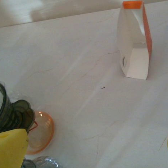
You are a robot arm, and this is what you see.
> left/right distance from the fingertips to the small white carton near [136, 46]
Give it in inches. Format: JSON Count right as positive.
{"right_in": 4.4}
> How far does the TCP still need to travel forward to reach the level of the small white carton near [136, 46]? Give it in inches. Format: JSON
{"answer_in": 13.8}
